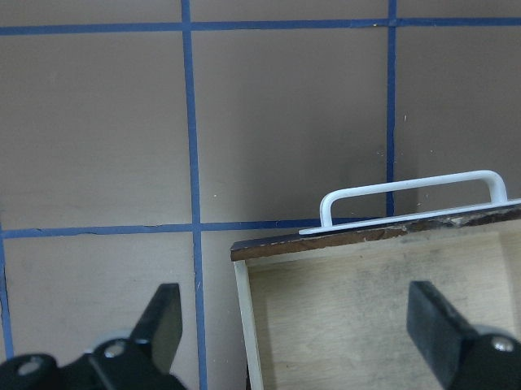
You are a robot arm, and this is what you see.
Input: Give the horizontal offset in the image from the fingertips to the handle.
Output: 182 mm to the right
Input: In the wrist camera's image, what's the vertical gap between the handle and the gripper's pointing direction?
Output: 16 mm up
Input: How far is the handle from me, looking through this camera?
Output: approx. 334 mm
